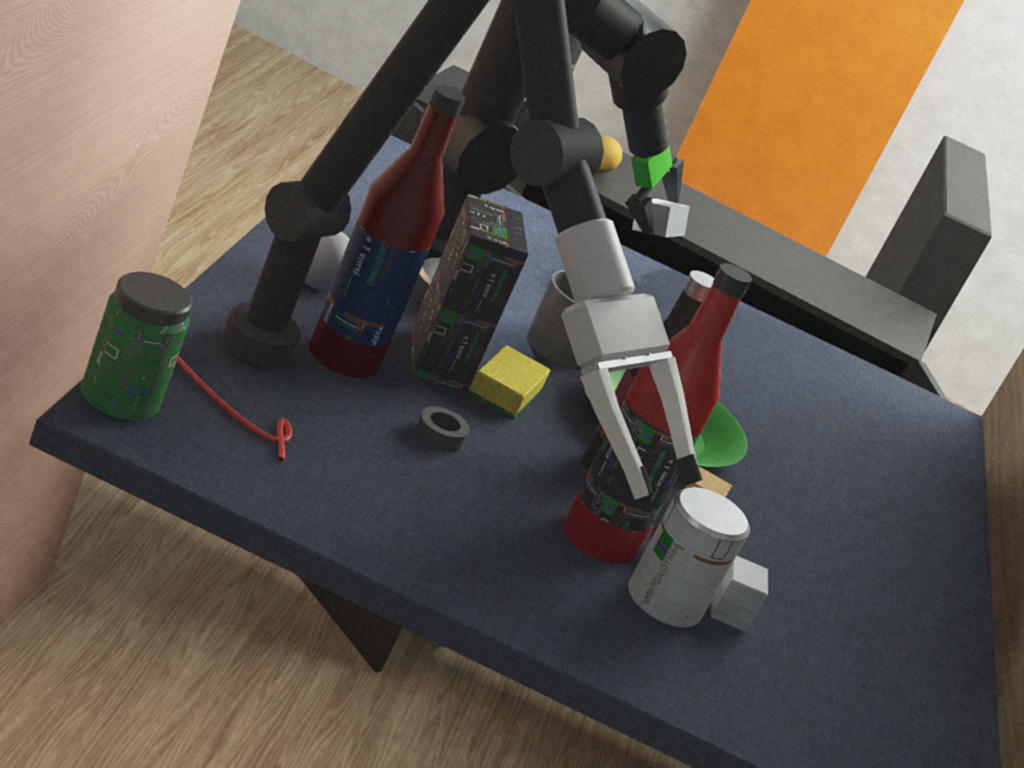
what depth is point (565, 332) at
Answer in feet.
Around 6.2 ft
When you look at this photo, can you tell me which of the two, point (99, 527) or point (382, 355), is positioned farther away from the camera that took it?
Point (99, 527)
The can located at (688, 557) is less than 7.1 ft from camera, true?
Yep
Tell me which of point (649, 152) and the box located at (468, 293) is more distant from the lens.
Point (649, 152)
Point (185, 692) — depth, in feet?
Around 8.6 ft
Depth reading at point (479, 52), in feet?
Around 6.3 ft
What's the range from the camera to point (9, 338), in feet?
Around 6.6 ft
